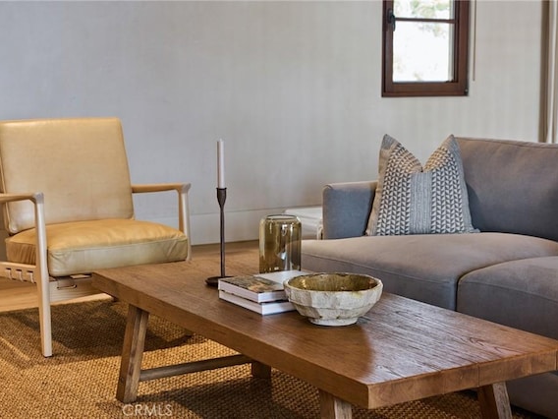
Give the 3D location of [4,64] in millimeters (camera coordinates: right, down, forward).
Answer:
(-1505, -795, 4782)

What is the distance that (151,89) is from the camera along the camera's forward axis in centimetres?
524

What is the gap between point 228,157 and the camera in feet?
18.3

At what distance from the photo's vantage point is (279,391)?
2678mm

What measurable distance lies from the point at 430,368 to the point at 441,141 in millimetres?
4880

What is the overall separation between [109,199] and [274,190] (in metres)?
2.04

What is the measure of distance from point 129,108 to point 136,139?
0.19 meters

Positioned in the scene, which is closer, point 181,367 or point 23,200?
point 181,367

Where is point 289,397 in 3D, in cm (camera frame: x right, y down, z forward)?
(3, 56, 263)

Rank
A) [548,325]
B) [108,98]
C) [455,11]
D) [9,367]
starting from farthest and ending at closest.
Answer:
1. [455,11]
2. [108,98]
3. [9,367]
4. [548,325]

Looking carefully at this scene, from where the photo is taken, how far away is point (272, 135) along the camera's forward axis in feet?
18.7

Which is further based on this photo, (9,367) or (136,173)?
(136,173)

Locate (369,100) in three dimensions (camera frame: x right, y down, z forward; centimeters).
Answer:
(63, -75, 610)

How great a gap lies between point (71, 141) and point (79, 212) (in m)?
0.32

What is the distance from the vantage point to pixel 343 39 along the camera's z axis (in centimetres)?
592

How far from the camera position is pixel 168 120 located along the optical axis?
531cm

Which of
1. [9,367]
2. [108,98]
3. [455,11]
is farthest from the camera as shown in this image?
[455,11]

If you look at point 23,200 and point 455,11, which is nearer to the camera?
point 23,200

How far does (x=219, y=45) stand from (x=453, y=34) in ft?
6.46

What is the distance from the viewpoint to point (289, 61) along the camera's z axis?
570 centimetres

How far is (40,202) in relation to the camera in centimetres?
322

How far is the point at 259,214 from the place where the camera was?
5737mm

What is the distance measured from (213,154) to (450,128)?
197cm
